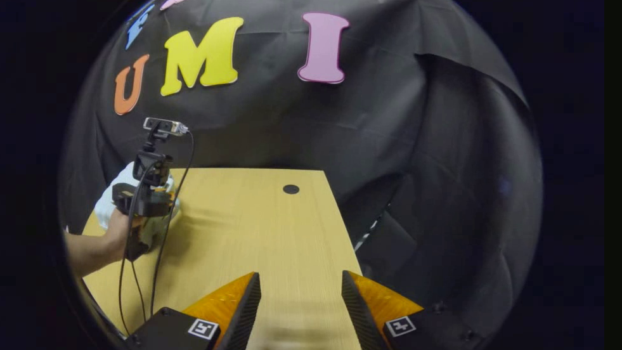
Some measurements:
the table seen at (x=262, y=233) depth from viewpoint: 17 in
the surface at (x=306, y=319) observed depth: 10 in
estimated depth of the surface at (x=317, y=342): 8 in
